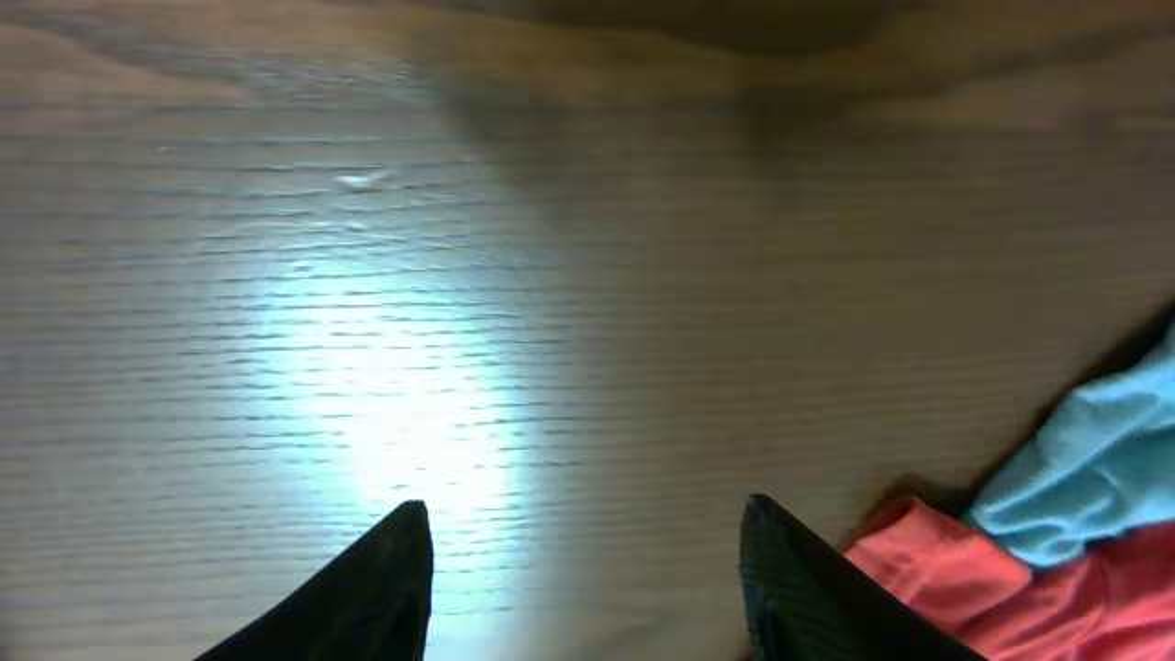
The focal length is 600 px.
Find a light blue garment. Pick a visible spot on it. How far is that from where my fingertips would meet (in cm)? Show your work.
Where the fingertips would meet: pixel (580, 546), depth: about 9.5 cm
Light blue garment: pixel (1084, 487), depth: about 19.7 cm
Ahead = object depth - fingertip depth = 19.7 - 9.5 = 10.2 cm
Right of the fingertips: about 16.8 cm
Down from the fingertips: about 1.9 cm
Total distance = sqrt(ahead^2 + right^2 + down^2) = sqrt(10.2^2 + 16.8^2 + 1.9^2) = 19.7 cm
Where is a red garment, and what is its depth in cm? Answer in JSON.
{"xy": [1091, 612], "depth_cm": 20.5}
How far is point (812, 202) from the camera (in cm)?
15.6
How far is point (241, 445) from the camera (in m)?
0.164
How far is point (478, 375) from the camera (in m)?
0.165
